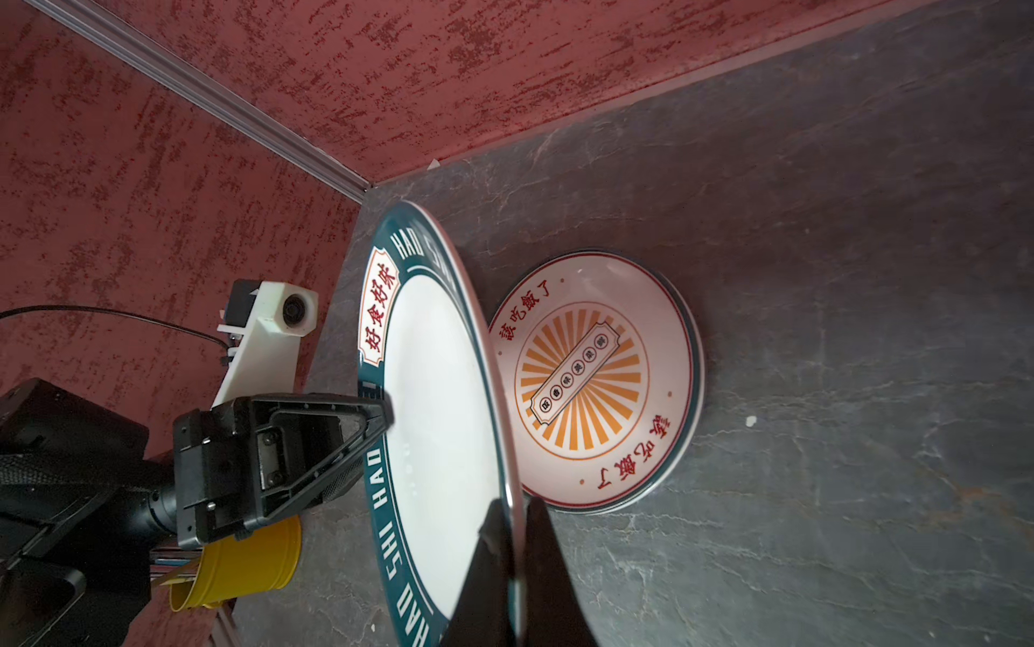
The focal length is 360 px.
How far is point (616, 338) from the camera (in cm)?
30.3
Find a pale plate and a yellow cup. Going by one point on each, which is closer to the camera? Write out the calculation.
Pale plate: pixel (594, 333), depth: about 31.7 cm
Yellow cup: pixel (245, 567), depth: about 45.8 cm
Comparison: 31.7 < 45.8
Closer: pale plate
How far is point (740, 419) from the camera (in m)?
0.248
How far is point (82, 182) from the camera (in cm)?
47.6
